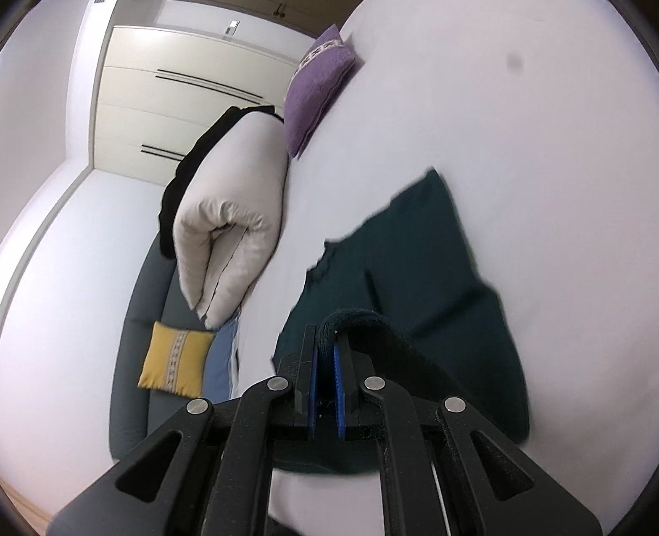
<question>The grey bench at (130, 375): less than 80 cm from camera?
a: Yes b: No</question>
<answer>b</answer>
<question>Checking: how far is the yellow cushion at (176, 362) from my camera right now?
a: 547 cm b: 264 cm c: 127 cm</question>
<answer>c</answer>
<question>What's the 3D distance the yellow cushion at (176, 362) to the grey bench at (130, 375)?
a: 87 cm b: 50 cm c: 265 cm d: 152 cm</question>
<answer>b</answer>
<question>Find the real distance, not the image one, between pixel (306, 180) and pixel (412, 373).
a: 129 cm b: 79 cm</question>
<answer>b</answer>
<question>How far does pixel (412, 373) lie from the point of view of this shot?
a: 34 cm b: 12 cm c: 20 cm</question>
<answer>b</answer>
<question>What's the range from the camera to pixel (198, 95)?
a: 189 cm b: 334 cm</question>
<answer>a</answer>
